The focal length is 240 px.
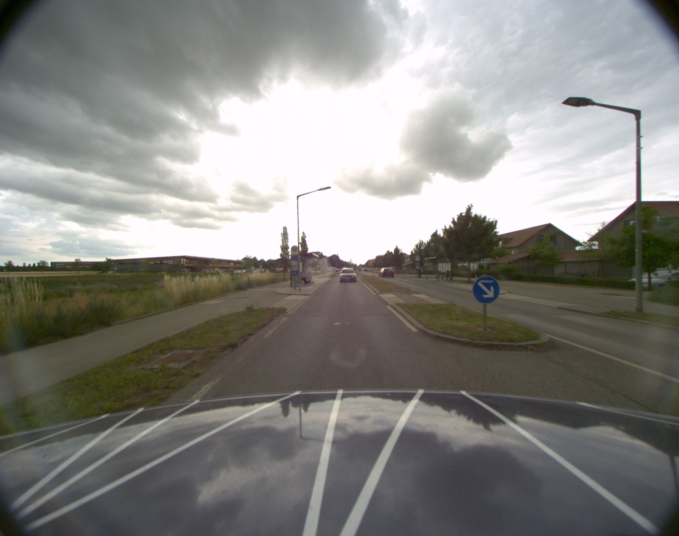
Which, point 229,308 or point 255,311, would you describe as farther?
point 229,308

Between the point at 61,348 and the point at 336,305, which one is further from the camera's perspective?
the point at 336,305

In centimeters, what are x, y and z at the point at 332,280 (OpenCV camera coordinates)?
(-109, 124, 2953)

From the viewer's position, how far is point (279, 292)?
49.8ft

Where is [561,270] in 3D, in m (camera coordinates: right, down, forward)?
(35.14, -0.01, 37.90)

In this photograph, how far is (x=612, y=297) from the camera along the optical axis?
12412 mm

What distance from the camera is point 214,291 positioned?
44.7 ft

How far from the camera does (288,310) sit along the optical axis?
9.38 m

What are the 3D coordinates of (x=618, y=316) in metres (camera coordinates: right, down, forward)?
(8.97, 1.48, 7.71)

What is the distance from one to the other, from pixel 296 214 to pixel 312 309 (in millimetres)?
7331

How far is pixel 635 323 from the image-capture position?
22.2 ft

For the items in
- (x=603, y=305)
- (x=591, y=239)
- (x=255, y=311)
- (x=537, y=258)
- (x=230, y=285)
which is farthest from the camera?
(x=591, y=239)

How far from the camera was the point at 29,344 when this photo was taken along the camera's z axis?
553cm

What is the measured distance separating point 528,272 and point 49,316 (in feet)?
123

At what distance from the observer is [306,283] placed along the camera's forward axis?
66.5ft

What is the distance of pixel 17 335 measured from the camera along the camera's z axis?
5390 mm

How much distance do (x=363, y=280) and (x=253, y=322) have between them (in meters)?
19.9

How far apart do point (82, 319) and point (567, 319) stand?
14.4 m

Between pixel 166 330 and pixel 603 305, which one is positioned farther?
pixel 603 305

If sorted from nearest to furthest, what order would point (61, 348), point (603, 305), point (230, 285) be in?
point (61, 348) → point (603, 305) → point (230, 285)

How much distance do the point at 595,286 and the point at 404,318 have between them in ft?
63.4

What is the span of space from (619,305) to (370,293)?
1088 centimetres

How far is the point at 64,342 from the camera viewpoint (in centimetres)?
601
